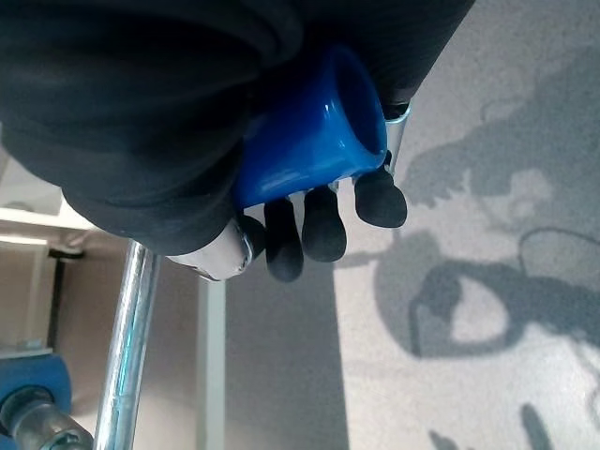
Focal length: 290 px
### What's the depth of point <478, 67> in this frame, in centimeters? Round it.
Somewhere near 36 centimeters.

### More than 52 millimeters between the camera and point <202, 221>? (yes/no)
yes

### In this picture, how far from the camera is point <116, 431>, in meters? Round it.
Approximately 0.10 meters.

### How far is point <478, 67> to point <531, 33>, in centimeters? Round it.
The distance is about 6 centimeters.

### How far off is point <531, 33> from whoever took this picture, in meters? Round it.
About 0.33 meters.

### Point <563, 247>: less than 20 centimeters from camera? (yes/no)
no

